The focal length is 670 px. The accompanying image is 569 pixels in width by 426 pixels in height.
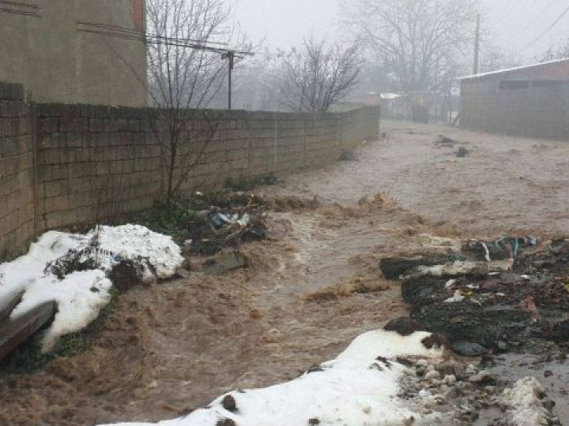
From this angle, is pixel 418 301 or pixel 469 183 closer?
pixel 418 301

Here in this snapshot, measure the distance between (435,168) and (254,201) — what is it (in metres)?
8.56

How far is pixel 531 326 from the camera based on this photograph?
17.3ft

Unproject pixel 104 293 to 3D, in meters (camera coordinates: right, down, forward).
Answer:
(-1.65, 0.74, 6.26)

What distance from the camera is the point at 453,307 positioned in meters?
5.68

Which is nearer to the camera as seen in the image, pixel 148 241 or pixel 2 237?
pixel 2 237

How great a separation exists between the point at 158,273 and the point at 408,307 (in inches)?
106

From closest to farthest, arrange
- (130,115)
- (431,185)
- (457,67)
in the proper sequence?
1. (130,115)
2. (431,185)
3. (457,67)

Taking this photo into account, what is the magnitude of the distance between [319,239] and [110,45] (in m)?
5.50

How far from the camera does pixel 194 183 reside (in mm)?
11201

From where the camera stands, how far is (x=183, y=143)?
34.7 feet

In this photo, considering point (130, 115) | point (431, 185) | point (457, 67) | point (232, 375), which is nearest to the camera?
point (232, 375)

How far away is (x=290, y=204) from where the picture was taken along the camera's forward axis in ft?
38.6

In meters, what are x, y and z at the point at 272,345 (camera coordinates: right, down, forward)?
(-0.10, 1.12, 5.68)

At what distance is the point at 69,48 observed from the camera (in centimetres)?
1107

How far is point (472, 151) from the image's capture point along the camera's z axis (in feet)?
74.3

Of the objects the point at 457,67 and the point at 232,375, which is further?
the point at 457,67

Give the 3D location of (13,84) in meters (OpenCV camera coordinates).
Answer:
(-2.63, -1.25, 6.63)

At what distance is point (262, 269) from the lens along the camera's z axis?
26.5ft

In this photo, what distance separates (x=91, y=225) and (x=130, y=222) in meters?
0.89

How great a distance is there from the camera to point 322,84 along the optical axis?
76.2 feet

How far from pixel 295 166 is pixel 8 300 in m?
11.3

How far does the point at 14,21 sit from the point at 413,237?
6.55 metres
